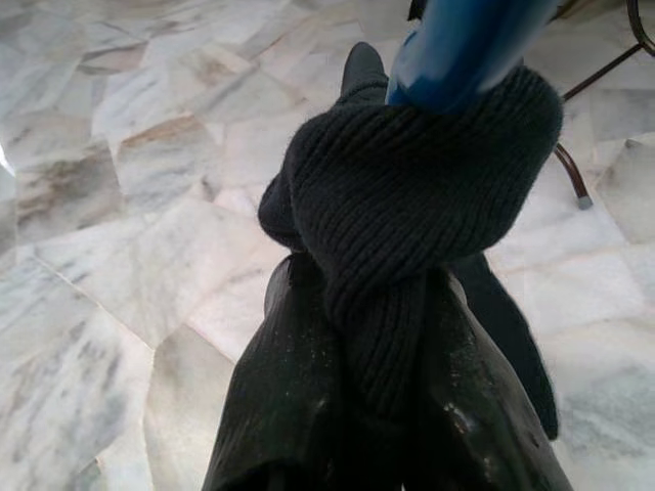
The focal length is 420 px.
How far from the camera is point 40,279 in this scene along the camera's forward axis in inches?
40.48

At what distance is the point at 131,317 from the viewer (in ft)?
3.04

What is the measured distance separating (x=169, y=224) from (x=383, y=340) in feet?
3.61

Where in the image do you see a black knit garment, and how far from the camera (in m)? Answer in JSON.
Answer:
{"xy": [410, 194], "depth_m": 0.059}

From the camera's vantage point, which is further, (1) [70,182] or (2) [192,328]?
(1) [70,182]

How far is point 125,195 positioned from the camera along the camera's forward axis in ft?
3.78

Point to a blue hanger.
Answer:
[460,42]

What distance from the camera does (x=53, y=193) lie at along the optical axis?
120.6 cm

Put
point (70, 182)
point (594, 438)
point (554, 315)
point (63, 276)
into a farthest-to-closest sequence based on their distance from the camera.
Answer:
point (70, 182) → point (63, 276) → point (554, 315) → point (594, 438)

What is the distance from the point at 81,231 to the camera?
43.38 inches

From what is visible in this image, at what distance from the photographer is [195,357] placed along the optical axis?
85.5 centimetres

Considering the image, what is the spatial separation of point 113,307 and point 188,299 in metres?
0.18

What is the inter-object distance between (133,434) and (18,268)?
23.35 inches

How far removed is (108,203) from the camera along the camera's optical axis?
1.15 meters

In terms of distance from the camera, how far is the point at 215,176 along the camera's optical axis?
3.749ft

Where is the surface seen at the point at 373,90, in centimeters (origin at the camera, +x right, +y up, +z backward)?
(0.9, 3.4, -9.1)

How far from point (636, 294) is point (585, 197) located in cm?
23.1

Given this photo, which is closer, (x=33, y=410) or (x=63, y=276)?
(x=33, y=410)

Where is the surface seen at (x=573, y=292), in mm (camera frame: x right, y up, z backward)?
(477, -94, -817)
